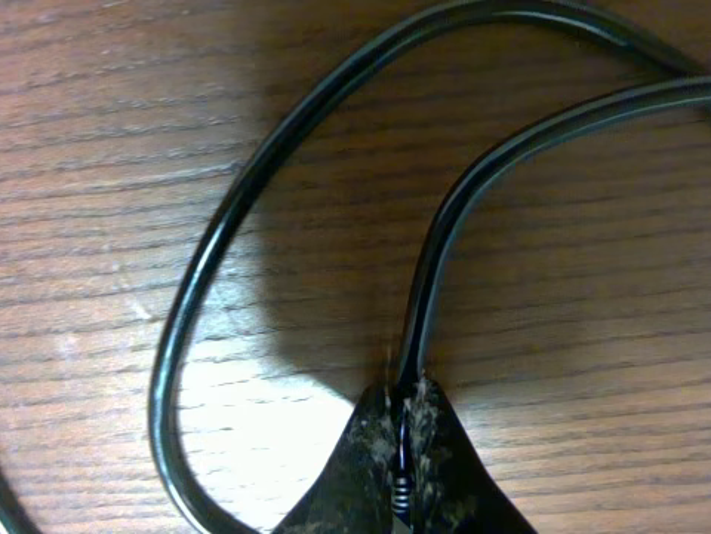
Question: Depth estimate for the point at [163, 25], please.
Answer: 7.4 centimeters

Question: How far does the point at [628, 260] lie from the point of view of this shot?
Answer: 8.2 centimeters

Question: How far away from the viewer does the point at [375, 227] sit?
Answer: 8.3 centimeters

